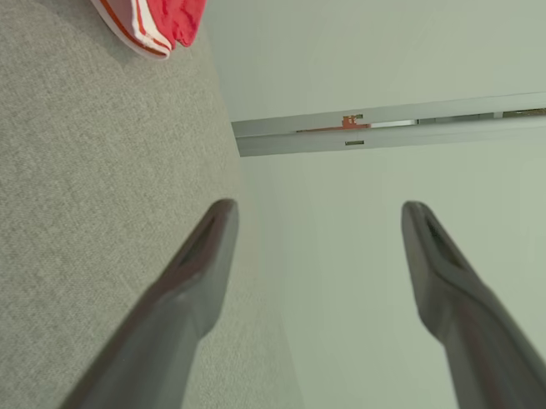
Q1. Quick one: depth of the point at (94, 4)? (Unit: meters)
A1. About 0.214 meters.

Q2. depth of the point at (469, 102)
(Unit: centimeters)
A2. About 66.0 centimeters.

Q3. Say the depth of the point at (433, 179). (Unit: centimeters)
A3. About 74.9 centimeters.

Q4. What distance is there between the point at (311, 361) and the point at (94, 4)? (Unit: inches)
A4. About 41.0 inches.

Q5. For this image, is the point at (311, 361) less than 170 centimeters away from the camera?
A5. Yep.

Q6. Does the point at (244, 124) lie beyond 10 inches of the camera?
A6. Yep.

